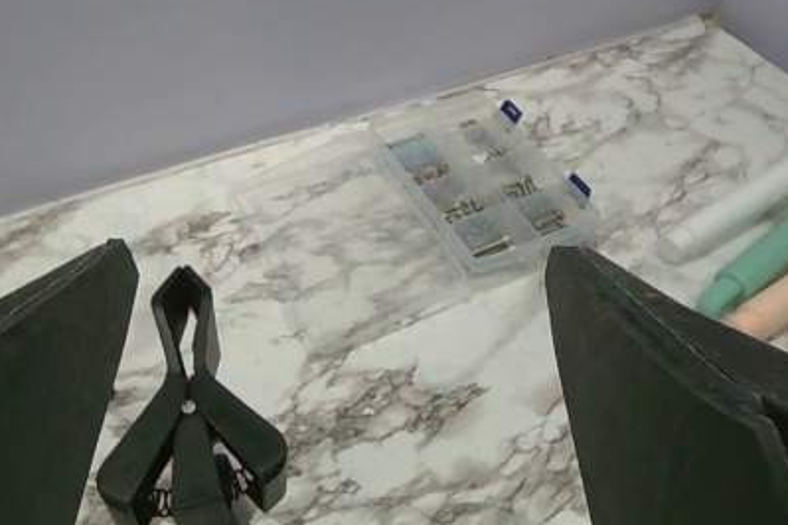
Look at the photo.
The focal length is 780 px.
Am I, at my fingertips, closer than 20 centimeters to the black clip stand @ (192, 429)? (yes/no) Yes.
